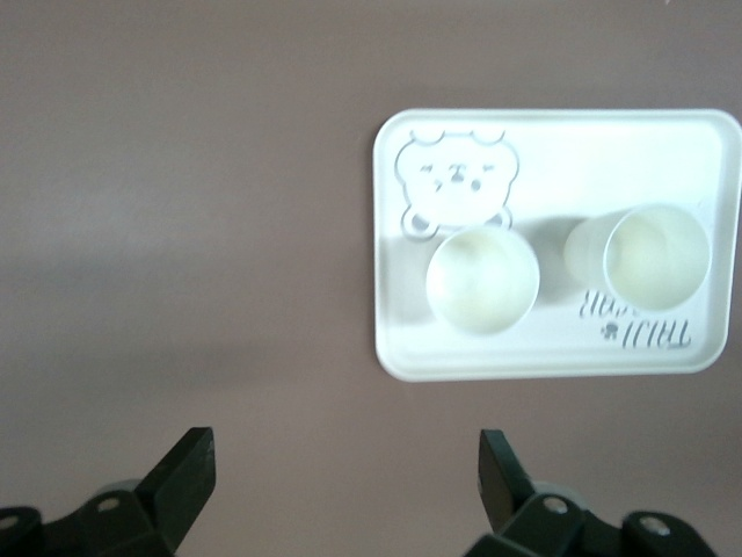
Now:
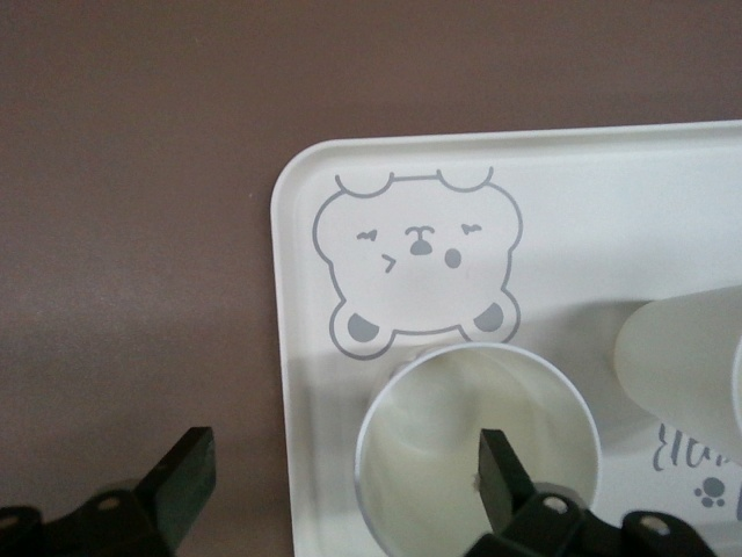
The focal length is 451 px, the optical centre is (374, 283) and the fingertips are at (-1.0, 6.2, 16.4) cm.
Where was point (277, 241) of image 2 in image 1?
[376, 169]
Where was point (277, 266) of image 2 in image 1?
[376, 183]
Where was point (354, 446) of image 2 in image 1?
[412, 289]
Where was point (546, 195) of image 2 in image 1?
[535, 150]
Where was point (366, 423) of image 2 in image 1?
[421, 275]
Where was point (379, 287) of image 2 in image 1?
[431, 199]
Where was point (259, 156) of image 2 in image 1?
[365, 116]
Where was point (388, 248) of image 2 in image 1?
[439, 176]
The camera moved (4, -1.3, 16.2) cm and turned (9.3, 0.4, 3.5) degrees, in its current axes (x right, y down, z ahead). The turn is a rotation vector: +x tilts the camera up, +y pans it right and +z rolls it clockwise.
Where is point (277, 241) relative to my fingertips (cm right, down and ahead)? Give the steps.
In image 1: (376, 169)
Lens distortion: small
Corrected for the turn = (376, 169) rotated by (-9.3, -0.4, -3.5) degrees = (368, 245)
Shift in x = 368 − 277 = 91 px
Pixels from centre = 368 − 374 = -6 px
Depth = (focal length × move right − pixels from centre × move ahead) ÷ shift = (451 × 4 − (-6) × 16.2) ÷ 91 = (1804 − (-97.2)) ÷ 91 = 1901.2 ÷ 91 = 20.9 cm
Right of the camera = (x − centre x) × depth ÷ focal length = (277 − 374) × 20.9 ÷ 451 = -4.5 cm
Down from the camera = (y − centre y) × depth ÷ focal length = (241 − 283) × 20.9 ÷ 451 = -1.9 cm
Offset = (right, down, depth) − fingertips = (-4.5, -1.9, 20.9) − (-1.0, 6.2, 16.4) = (-3.5, -8.1, 4.5) cm
Between the fingers? no
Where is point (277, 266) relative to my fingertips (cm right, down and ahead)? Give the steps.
In image 1: (376, 183)
Lens distortion: small
Corrected for the turn = (376, 183) rotated by (-9.3, -0.4, -3.5) degrees = (369, 258)
Shift in x = 369 − 277 = 92 px
Pixels from centre = 369 − 374 = -5 px
Depth = (focal length × move right − pixels from centre × move ahead) ÷ shift = (451 × 4 − (-5) × 16.2) ÷ 92 = (1804 − (-81)) ÷ 92 = 1885 ÷ 92 = 20.5 cm
Right of the camera = (x − centre x) × depth ÷ focal length = (277 − 374) × 20.5 ÷ 451 = -4.4 cm
Down from the camera = (y − centre y) × depth ÷ focal length = (266 − 283) × 20.5 ÷ 451 = -0.8 cm
Offset = (right, down, depth) − fingertips = (-4.4, -0.8, 20.5) − (-1.0, 6.2, 16.4) = (-3.4, -7.0, 4.1) cm
Between the fingers? no
